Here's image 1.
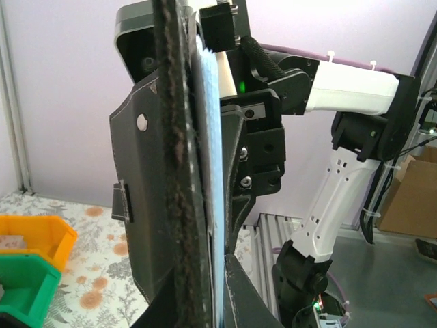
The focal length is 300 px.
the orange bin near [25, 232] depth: 629 mm.
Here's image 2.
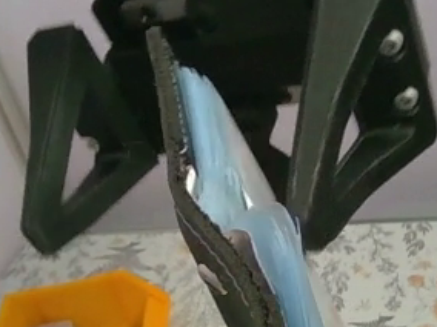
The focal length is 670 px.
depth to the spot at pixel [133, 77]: 253 mm.
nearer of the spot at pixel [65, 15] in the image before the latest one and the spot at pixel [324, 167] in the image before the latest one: The spot at pixel [65, 15] in the image before the latest one.
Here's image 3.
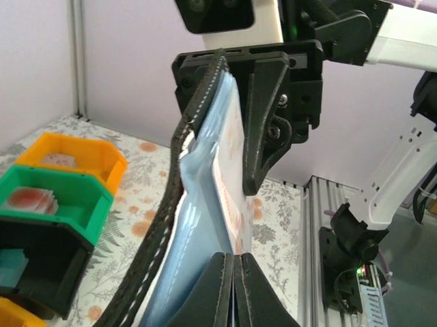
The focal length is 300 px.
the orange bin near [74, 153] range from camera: 662 mm.
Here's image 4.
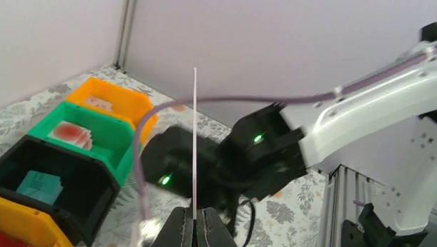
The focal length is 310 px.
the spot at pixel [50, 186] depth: 501 mm.
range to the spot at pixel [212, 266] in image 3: 79 mm.
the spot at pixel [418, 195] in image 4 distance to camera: 459 mm.
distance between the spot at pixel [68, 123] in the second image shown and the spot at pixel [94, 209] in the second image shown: 31 mm.
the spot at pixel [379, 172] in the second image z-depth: 196 mm.
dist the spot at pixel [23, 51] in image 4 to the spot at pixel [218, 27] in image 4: 472 mm.
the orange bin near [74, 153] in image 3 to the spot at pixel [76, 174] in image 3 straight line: 123 mm.
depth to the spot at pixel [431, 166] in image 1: 784 mm.
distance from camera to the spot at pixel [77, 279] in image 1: 589 mm.
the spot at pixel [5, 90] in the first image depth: 743 mm.
